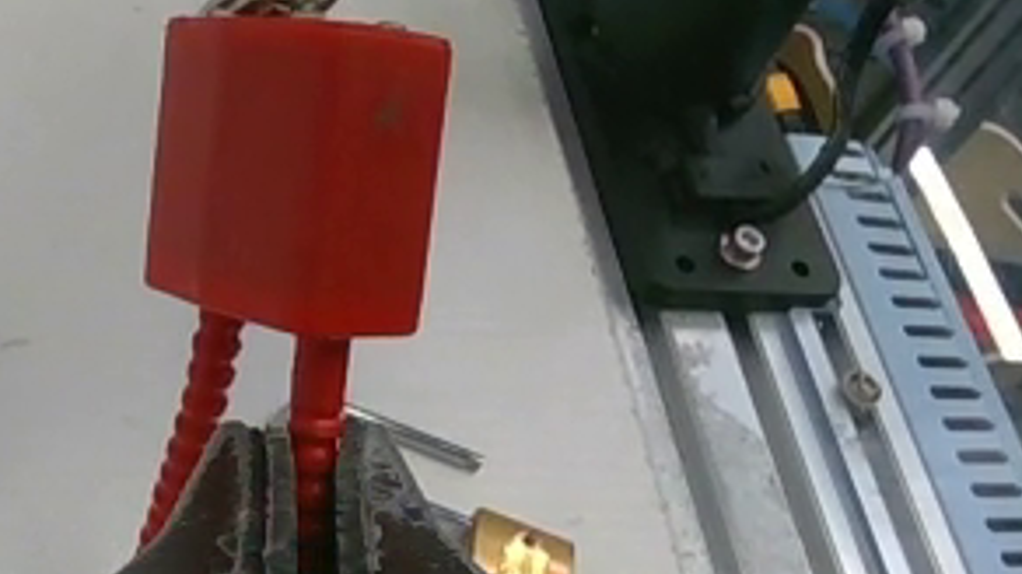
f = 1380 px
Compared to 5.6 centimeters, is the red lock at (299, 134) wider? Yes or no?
no
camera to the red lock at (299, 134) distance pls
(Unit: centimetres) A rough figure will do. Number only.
13
